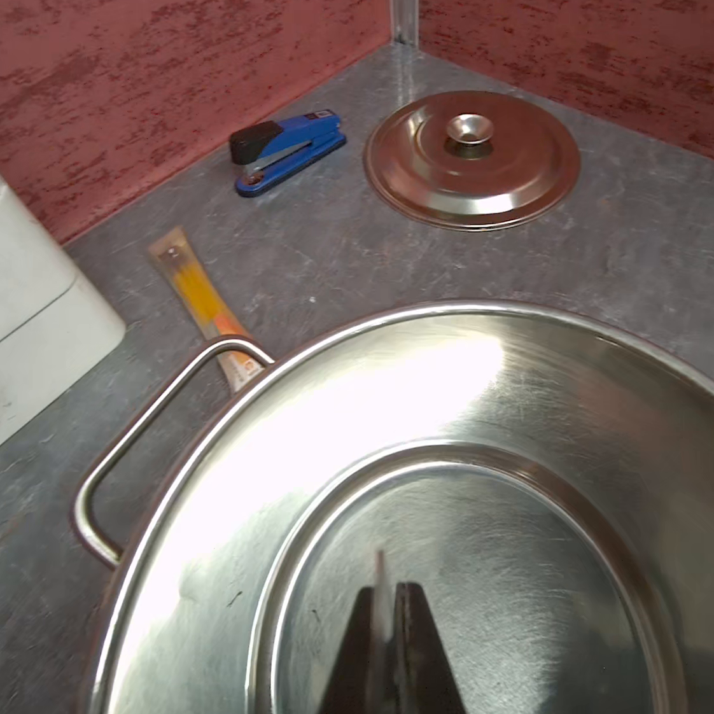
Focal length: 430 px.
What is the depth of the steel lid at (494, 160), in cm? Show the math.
Physical span ≈ 26.2 cm
Edge pixels: (364, 160), (579, 160)
Apparent span = 579 - 364 = 215 px
Distance from the camera = focal length * physical span / apparent span = 430 * 26.2 / 215 = 52.4 cm
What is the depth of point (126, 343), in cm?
41.3
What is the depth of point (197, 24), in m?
0.513
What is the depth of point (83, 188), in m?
0.508
